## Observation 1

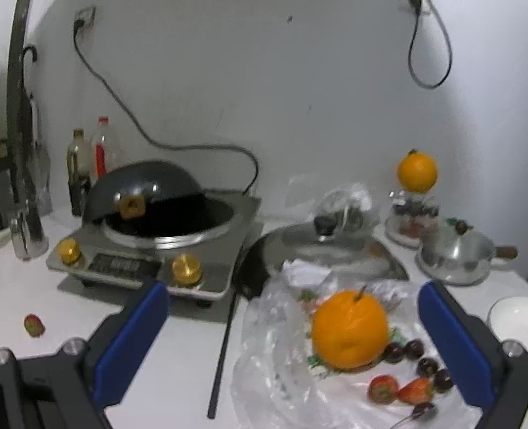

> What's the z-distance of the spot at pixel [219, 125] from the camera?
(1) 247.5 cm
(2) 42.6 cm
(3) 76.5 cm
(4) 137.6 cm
3
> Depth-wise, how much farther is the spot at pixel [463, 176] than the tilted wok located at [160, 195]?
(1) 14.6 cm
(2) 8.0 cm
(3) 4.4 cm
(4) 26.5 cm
1
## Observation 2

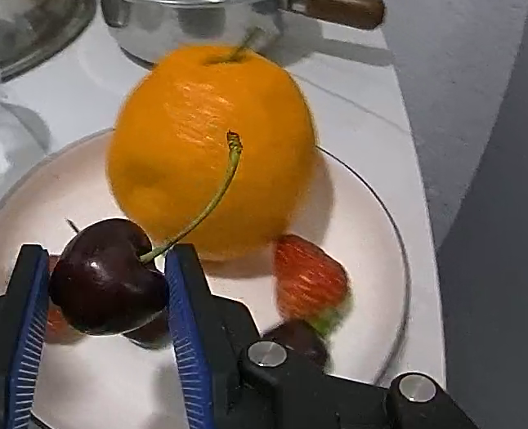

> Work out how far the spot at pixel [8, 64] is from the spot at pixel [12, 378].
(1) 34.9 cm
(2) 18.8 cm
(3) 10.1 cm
1
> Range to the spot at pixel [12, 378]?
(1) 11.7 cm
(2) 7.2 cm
2
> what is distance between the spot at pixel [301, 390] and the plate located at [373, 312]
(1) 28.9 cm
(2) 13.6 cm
2
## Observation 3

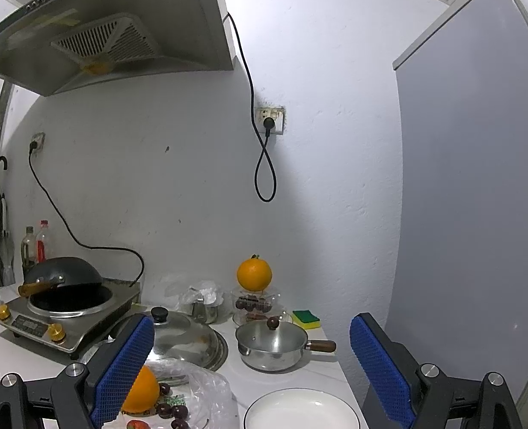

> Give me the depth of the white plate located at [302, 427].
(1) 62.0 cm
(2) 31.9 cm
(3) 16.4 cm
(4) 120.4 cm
2
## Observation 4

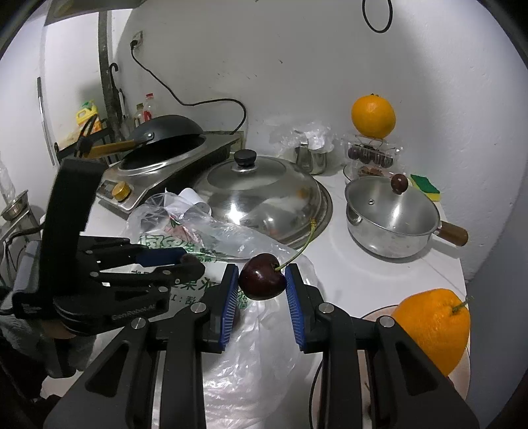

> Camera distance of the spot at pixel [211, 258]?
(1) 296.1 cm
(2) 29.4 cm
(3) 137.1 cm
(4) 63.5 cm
2
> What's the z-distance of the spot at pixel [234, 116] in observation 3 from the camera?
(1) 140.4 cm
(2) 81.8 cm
2
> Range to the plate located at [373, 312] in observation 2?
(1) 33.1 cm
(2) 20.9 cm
2
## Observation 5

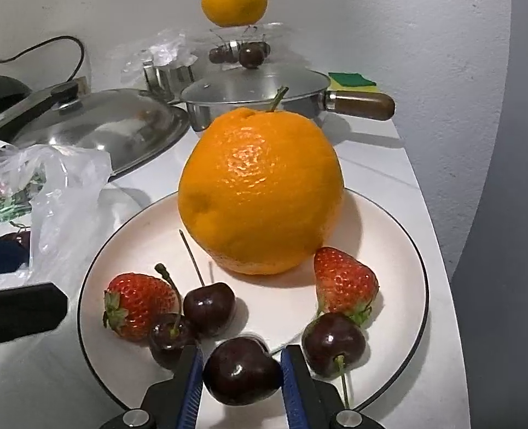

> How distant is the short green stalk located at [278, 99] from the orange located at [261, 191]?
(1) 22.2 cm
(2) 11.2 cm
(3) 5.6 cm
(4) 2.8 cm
3
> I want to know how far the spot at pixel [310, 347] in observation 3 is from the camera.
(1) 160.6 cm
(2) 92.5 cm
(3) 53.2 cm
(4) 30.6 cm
3
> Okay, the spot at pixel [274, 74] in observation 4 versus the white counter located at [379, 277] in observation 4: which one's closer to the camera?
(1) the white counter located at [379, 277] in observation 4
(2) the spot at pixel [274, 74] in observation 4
1
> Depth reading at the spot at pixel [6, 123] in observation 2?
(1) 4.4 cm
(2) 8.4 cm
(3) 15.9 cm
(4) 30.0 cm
4
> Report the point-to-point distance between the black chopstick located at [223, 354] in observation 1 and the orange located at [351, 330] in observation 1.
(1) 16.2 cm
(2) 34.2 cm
1
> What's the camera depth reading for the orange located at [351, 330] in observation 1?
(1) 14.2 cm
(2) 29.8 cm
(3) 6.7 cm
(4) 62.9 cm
2
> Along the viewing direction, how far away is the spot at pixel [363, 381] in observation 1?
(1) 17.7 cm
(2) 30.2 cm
2
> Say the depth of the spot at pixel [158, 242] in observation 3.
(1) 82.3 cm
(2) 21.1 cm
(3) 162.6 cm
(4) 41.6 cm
1
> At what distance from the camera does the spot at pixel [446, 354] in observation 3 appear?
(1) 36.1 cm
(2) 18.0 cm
1
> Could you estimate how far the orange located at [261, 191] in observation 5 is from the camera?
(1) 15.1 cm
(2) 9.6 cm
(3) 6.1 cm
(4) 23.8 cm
1
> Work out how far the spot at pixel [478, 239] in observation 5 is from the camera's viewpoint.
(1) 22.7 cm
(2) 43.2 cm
2
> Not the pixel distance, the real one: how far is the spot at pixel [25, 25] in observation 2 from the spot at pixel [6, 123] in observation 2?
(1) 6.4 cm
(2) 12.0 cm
2
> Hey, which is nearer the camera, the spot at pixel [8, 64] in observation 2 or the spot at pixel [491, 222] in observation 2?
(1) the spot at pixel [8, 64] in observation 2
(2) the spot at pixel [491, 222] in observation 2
1
